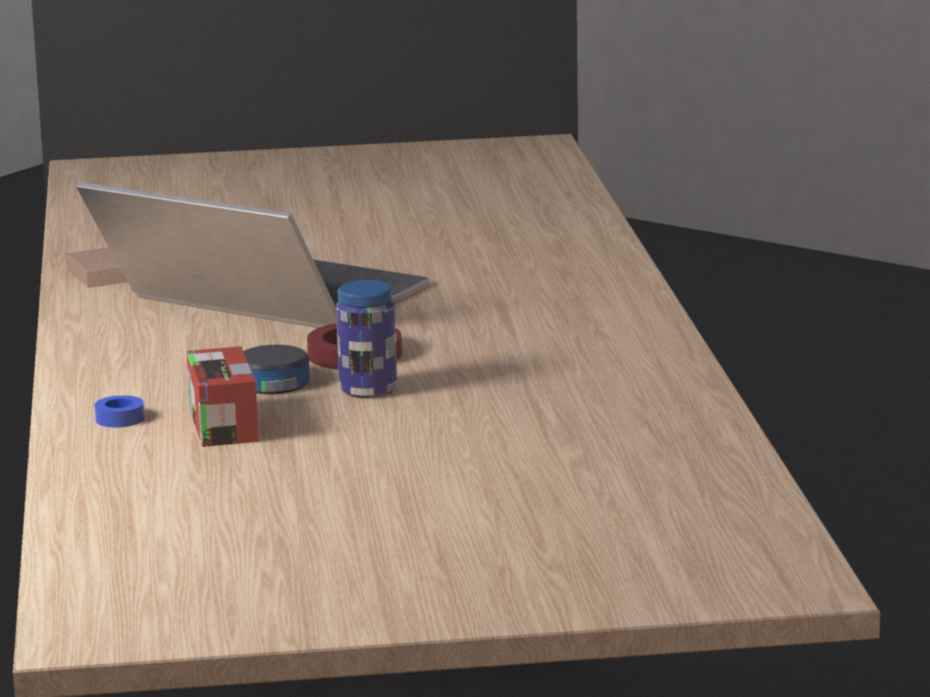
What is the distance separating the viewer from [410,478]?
2.99m

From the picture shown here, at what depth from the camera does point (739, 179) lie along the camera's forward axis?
6920 millimetres

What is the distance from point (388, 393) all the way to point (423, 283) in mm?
404

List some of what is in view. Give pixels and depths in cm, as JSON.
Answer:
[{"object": "can", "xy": [278, 368], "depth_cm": 323.8}, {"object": "jar", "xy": [366, 339], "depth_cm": 320.1}]

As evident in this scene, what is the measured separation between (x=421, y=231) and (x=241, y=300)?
43.4cm

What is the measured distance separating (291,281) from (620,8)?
369.3 centimetres

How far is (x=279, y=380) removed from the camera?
324.2 cm

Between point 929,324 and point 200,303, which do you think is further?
point 929,324

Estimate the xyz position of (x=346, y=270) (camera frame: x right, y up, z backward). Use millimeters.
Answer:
(-154, 101, -3667)

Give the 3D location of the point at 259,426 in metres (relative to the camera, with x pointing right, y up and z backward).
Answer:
(-0.229, -0.087, -3.150)

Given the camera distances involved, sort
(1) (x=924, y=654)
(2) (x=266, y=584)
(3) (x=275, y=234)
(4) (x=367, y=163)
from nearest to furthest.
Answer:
(2) (x=266, y=584), (3) (x=275, y=234), (4) (x=367, y=163), (1) (x=924, y=654)

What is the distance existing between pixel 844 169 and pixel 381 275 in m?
3.27

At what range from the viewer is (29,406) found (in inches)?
231.81

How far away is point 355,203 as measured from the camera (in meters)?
4.02

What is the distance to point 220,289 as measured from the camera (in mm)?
3514

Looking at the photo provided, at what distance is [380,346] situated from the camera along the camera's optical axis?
10.526 ft

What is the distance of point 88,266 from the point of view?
12.046 feet

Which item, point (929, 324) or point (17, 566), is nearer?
point (17, 566)
